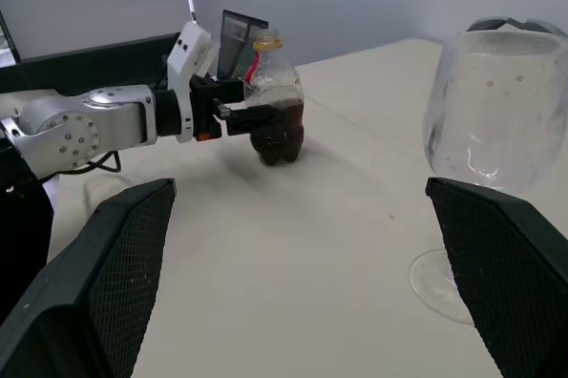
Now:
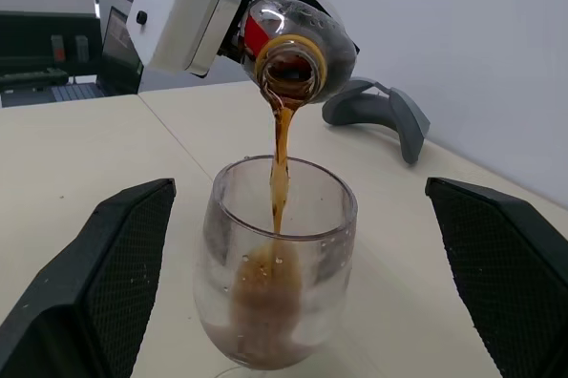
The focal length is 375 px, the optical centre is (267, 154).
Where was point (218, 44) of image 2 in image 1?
moved
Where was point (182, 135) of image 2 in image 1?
hidden
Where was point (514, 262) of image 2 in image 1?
on the gripper
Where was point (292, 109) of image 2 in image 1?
moved
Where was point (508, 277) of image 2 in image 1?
on the gripper
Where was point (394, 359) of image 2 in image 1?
hidden
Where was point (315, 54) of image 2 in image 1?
moved
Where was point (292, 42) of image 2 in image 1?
moved
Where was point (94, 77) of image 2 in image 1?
hidden
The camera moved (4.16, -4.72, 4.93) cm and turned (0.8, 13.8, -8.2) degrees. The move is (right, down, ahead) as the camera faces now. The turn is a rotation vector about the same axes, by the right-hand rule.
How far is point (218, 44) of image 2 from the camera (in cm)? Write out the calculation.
In image 1: it moved, so can't triangulate
Estimated depth ~ 15.3 cm
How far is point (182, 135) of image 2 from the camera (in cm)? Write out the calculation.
In image 1: hidden, so can't triangulate
Estimated depth ~ 53.9 cm
